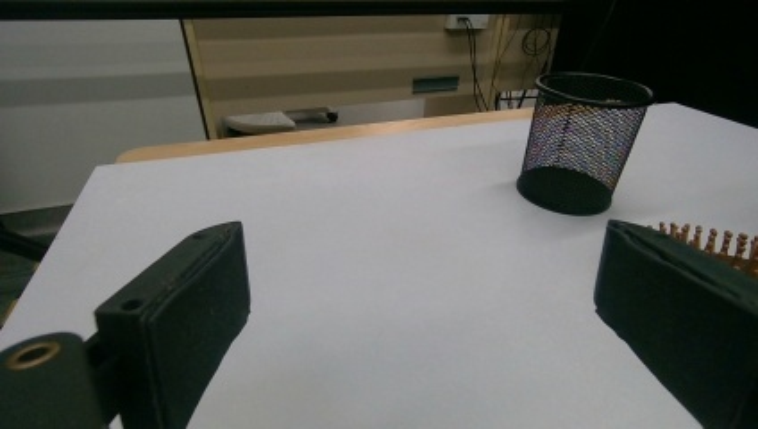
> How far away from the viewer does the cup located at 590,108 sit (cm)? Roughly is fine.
Around 28 centimetres.
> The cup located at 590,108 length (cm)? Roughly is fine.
Around 13 centimetres.
